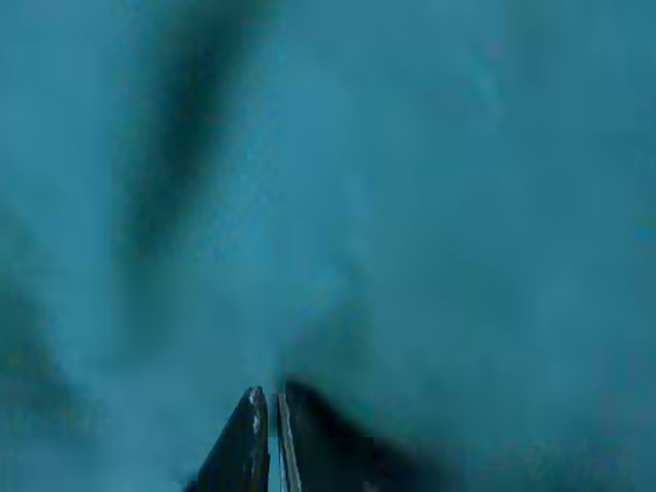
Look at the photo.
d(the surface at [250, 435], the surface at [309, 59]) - 7.5 cm
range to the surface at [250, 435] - 6.8 cm
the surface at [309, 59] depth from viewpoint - 9.4 cm
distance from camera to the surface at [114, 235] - 11.0 cm
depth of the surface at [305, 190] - 9.9 cm
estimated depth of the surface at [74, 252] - 11.3 cm
